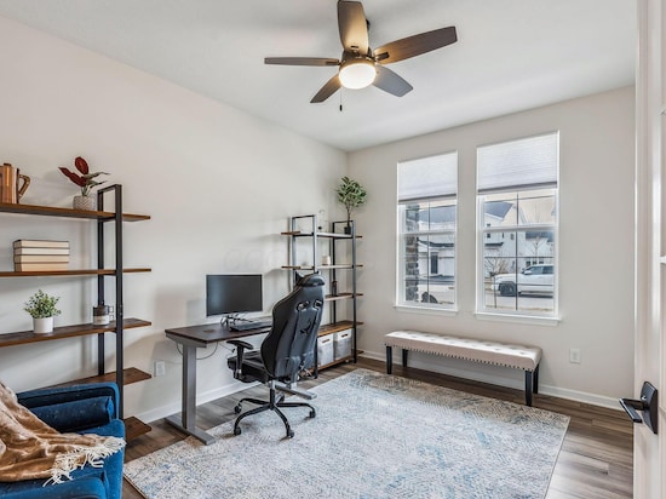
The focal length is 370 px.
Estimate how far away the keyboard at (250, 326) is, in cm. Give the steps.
Opposite edges: (230, 328), (271, 323)
True size ≈ 34.3 cm
Apparent size = sqrt((271 - 230)^2 + (328 - 323)^2) = 41 px
Depth = focal length * true size / apparent size = 370 * 34.3 / 41 = 309.5 cm
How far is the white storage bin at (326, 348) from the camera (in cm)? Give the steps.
Opposite edges: (324, 335), (325, 365)
True size ≈ 33.8 cm
Apparent size = sqrt((325 - 324)^2 + (365 - 335)^2) = 30 px
Depth = focal length * true size / apparent size = 370 * 33.8 / 30 = 416.9 cm
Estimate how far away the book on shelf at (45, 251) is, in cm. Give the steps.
Opposite edges: (13, 251), (69, 252)
True size ≈ 32.8 cm
Apparent size = sqrt((69 - 13)^2 + (252 - 251)^2) = 56 px
Depth = focal length * true size / apparent size = 370 * 32.8 / 56 = 216.7 cm
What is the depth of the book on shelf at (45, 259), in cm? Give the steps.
Opposite edges: (13, 258), (69, 258)
True size ≈ 33.0 cm
Apparent size = 69 - 13 = 56 px
Depth = focal length * true size / apparent size = 370 * 33.0 / 56 = 218.0 cm
